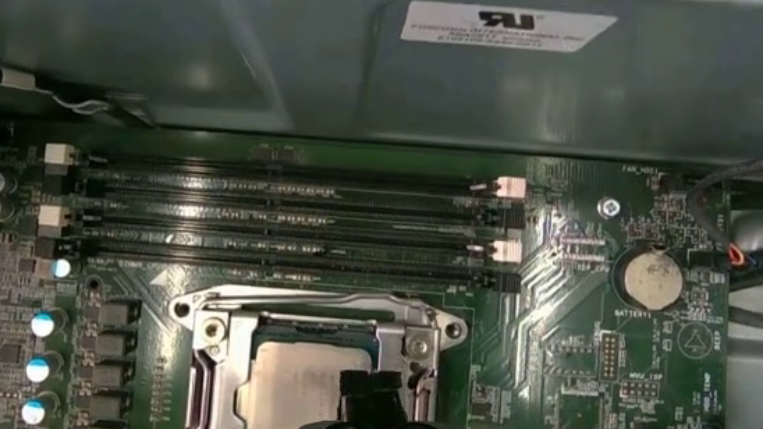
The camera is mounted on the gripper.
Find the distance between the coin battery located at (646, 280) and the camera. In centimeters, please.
18.5
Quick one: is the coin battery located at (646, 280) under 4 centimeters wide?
Yes.
